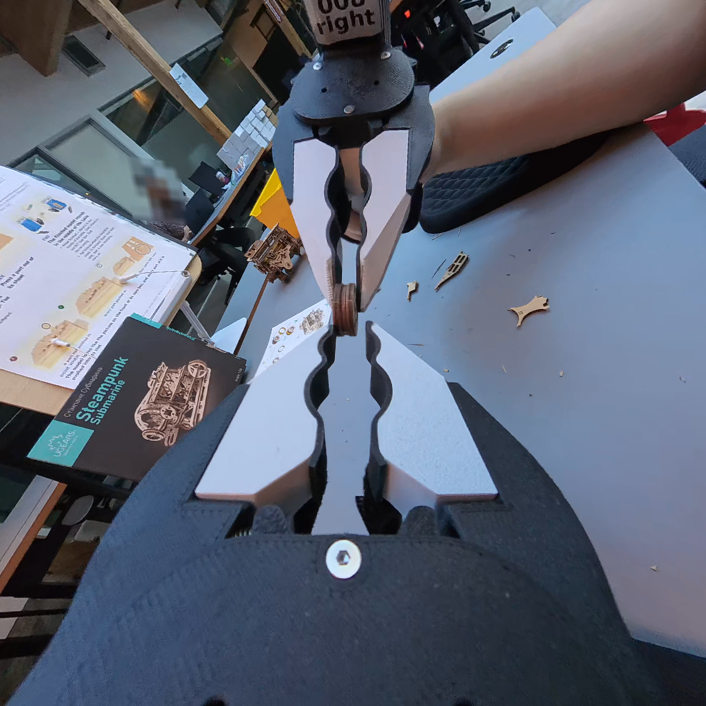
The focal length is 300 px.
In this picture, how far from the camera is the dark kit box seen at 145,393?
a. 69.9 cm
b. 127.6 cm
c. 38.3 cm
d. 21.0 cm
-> c. 38.3 cm
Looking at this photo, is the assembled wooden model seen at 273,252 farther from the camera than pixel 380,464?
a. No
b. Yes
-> b. Yes
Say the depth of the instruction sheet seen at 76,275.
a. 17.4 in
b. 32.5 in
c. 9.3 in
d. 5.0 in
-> a. 17.4 in
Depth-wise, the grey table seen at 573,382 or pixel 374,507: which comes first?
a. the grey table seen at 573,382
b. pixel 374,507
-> a. the grey table seen at 573,382
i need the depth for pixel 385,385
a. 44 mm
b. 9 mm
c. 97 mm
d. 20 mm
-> c. 97 mm
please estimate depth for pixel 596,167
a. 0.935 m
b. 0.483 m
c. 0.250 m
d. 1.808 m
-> c. 0.250 m
